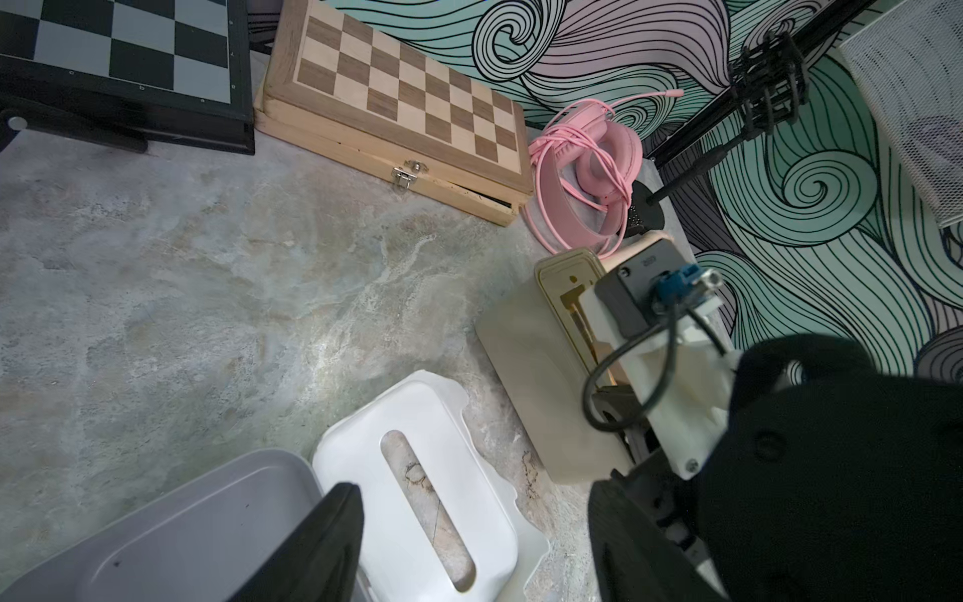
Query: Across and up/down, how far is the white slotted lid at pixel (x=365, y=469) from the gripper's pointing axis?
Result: left by 86 millimetres; down by 140 millimetres
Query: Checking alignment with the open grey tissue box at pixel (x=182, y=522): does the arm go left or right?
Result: left
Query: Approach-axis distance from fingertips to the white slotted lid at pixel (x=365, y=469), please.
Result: 122 millimetres
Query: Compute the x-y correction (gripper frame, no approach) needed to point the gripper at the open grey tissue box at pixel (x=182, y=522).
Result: left by 182 millimetres; down by 119 millimetres
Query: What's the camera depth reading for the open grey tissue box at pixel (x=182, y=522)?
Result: 210 millimetres
